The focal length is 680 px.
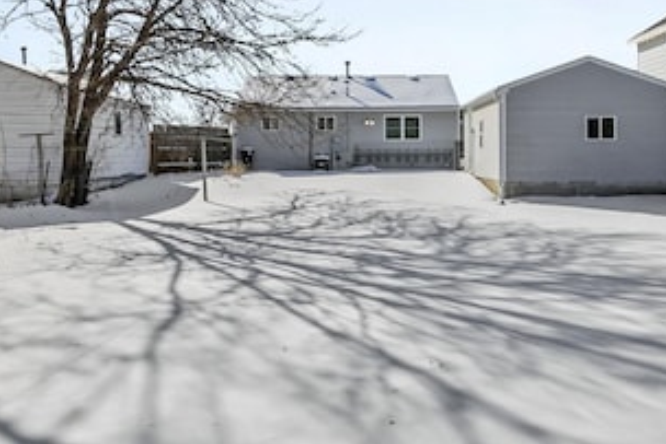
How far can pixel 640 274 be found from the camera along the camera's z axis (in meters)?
7.20

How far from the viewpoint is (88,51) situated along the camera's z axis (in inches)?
569

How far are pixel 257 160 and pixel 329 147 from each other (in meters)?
2.99

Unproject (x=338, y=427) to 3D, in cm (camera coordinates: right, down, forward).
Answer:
(3, 99, 349)

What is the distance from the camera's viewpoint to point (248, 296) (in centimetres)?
648

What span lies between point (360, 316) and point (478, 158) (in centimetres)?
1569

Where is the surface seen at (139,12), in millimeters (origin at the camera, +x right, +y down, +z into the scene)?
(-4075, -4442, 14159)

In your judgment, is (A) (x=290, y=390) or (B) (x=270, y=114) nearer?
(A) (x=290, y=390)

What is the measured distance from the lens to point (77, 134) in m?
15.0

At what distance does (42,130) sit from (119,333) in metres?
17.0

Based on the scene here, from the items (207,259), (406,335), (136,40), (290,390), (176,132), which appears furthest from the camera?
(176,132)

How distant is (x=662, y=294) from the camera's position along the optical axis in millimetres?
6239

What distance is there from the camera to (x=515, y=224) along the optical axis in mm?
11764

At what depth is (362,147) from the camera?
1108 inches

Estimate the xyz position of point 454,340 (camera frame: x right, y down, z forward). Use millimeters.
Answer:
(862, 818, 4916)

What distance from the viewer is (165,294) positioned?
661 centimetres

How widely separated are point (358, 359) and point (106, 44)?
11906 mm

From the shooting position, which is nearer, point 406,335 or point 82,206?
point 406,335

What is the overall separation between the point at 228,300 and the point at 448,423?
320cm

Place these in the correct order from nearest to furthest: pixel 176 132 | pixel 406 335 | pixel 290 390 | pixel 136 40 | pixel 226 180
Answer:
pixel 290 390, pixel 406 335, pixel 136 40, pixel 226 180, pixel 176 132

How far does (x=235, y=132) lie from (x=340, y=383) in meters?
23.7

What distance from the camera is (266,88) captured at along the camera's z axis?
14.9 meters

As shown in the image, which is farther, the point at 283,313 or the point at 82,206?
the point at 82,206
